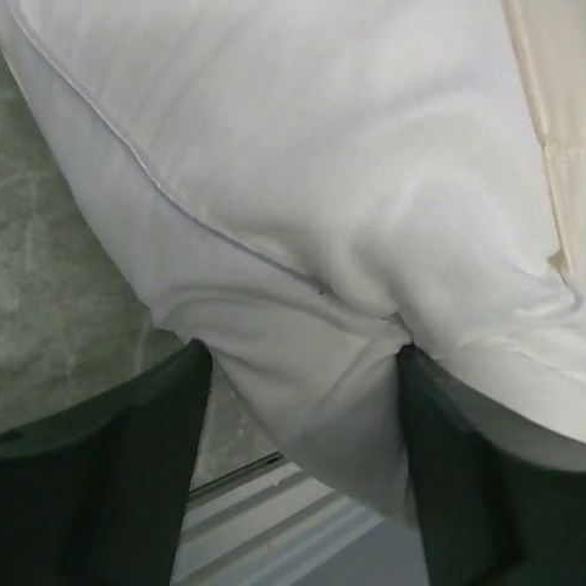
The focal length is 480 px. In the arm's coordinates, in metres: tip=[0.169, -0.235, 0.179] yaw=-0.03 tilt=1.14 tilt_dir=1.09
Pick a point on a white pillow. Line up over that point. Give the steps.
White pillow: pixel (302, 147)
Where the gripper would land: (305, 352)
Gap right in the image ≈ -0.013 m
Gap up in the image ≈ 0.059 m
Image right, in the arm's axes = (cos(yaw), sin(yaw)) = (cos(-0.03), sin(-0.03)) = (1.000, -0.030)
Image up, in the arm's axes = (-sin(yaw), cos(yaw)) = (0.030, 1.000)
Move = gap right × image right + gap up × image up = -0.013 × (1.000, -0.030) + 0.059 × (0.030, 1.000) = (-0.011, 0.059) m
Target = tip + move = (0.169, -0.235) + (-0.011, 0.059) = (0.158, -0.176) m
Length of the move = √((-0.011)² + 0.059²) = 0.060 m
Already lined up (within 0.02 m)? 0.060 ≥ 0.02, so no
